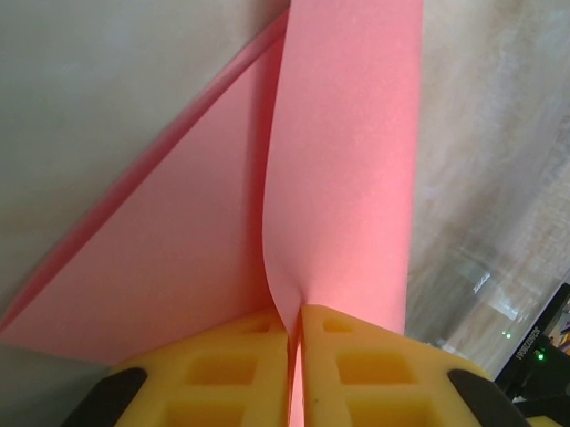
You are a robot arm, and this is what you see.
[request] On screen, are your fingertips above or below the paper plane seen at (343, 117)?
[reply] below
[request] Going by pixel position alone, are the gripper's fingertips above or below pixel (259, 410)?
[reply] above
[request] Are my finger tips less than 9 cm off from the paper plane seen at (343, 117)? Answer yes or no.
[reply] yes
